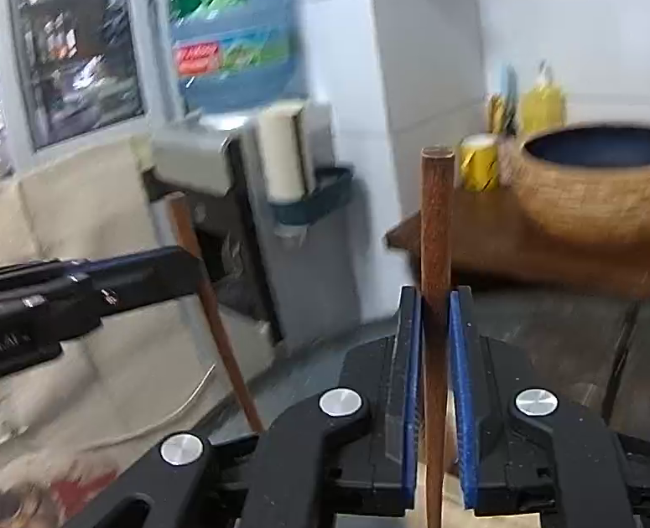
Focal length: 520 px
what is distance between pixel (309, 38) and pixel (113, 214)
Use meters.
Estimated: 0.601 m.
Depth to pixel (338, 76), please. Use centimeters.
102.8 cm.
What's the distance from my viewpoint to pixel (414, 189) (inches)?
Estimated at 43.1 in.
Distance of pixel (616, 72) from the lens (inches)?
That's 37.7 in.
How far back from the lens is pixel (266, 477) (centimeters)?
7.1 cm.
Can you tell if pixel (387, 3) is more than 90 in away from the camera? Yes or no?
no
